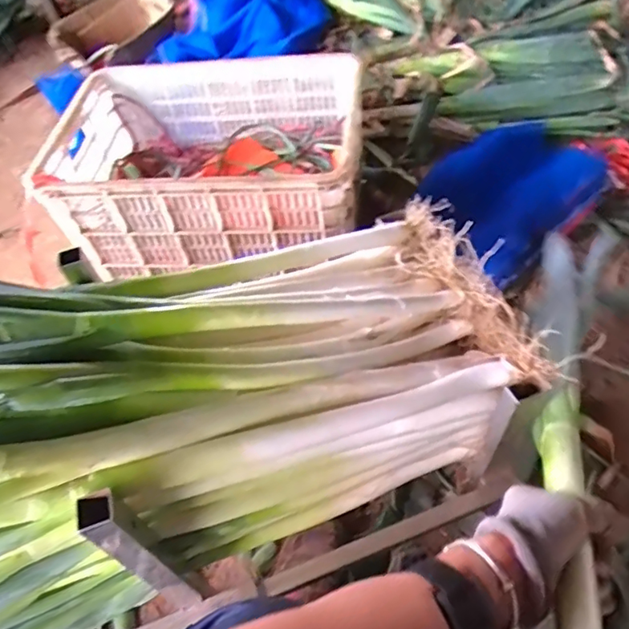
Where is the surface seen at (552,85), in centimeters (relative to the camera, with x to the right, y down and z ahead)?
(49.9, -48.1, 114.2)

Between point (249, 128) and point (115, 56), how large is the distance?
44.9cm

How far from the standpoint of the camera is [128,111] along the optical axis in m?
1.02

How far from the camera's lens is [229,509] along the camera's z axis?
0.49 meters

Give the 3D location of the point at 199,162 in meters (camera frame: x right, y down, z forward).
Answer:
(-0.224, -0.296, 1.059)

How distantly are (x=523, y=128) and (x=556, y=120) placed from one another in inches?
3.17

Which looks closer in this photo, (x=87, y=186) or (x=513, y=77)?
(x=87, y=186)

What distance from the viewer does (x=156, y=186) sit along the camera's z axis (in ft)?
2.61

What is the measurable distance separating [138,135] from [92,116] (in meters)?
0.16

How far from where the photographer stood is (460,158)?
1100 millimetres

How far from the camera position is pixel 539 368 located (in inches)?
20.09

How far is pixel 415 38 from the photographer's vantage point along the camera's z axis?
1227 millimetres

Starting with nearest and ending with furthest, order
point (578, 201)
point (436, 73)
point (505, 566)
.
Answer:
point (505, 566) → point (578, 201) → point (436, 73)

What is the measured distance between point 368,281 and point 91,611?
421mm

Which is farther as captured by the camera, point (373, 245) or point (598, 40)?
point (598, 40)

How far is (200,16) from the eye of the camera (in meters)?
1.38

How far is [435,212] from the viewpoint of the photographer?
0.65 m

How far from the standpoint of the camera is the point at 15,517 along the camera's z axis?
0.38 metres

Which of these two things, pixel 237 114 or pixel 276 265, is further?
pixel 237 114

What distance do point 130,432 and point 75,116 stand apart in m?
0.68

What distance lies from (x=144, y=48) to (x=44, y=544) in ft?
4.32

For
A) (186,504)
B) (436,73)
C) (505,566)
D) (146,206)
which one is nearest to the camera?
(505,566)

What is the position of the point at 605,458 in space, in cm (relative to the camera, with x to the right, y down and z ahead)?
(40.1, 19.9, 75.0)
